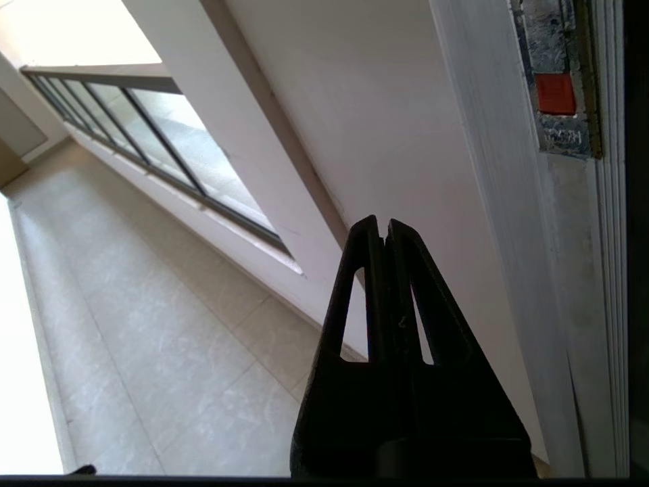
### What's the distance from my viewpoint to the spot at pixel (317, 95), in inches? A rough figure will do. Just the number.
29

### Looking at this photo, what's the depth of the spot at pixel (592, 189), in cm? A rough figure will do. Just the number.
16

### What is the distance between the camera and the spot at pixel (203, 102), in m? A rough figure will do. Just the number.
1.08

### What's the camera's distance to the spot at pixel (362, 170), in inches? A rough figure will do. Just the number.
31

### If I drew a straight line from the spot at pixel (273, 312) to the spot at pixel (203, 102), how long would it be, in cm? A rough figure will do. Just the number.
130

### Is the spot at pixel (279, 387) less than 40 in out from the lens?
no

